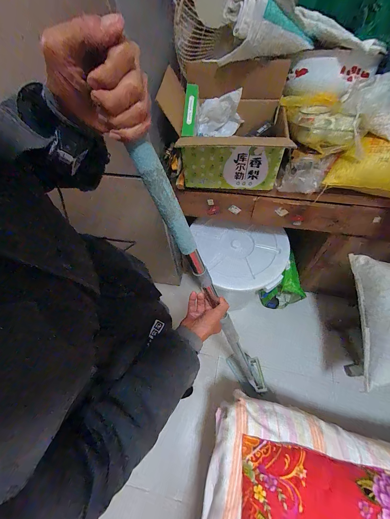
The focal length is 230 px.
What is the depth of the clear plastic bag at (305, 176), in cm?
75.6
